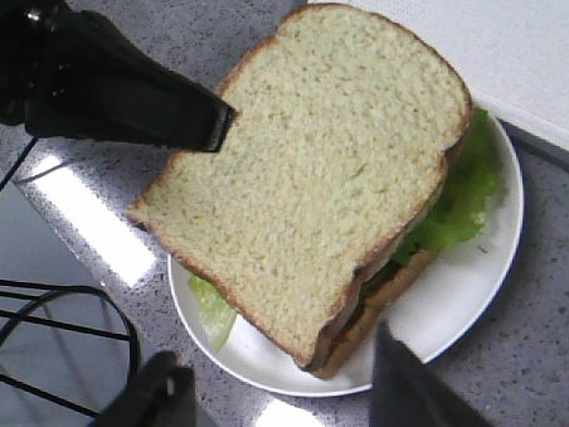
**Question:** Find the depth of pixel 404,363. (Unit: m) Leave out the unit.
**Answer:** 0.101

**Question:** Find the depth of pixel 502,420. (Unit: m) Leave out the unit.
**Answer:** 0.257

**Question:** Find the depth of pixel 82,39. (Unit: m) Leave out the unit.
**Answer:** 0.250

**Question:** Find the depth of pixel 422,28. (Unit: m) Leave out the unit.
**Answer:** 0.366

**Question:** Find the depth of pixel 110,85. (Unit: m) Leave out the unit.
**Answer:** 0.265

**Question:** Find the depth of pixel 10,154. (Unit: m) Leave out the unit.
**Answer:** 0.473

